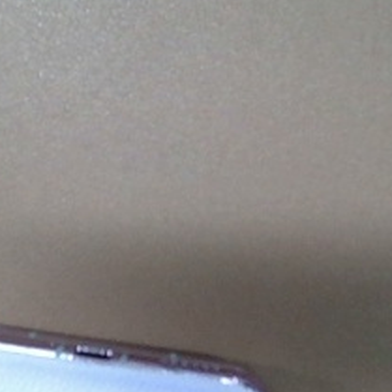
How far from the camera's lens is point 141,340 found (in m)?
0.163

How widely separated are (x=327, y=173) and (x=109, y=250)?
0.166 ft

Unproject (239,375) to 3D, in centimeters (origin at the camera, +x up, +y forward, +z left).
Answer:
(-3.9, 15.5, -0.9)

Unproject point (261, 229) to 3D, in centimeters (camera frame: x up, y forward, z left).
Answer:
(-0.8, 16.0, -1.4)

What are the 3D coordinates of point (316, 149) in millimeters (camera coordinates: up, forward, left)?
(10, 159, -26)

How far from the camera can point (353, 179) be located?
15.9 centimetres

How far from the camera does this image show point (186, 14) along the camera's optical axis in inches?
6.20

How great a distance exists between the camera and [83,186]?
16.1 centimetres

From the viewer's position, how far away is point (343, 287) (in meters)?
0.161

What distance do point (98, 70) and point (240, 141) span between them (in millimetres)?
35

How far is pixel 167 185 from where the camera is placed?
0.526ft

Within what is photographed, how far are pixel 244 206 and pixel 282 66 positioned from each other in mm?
31

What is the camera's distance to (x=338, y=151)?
0.159m

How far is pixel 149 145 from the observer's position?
0.160m

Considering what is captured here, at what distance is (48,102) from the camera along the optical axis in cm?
16.0

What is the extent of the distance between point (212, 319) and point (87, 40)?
0.068 m

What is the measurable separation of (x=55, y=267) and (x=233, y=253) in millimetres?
40
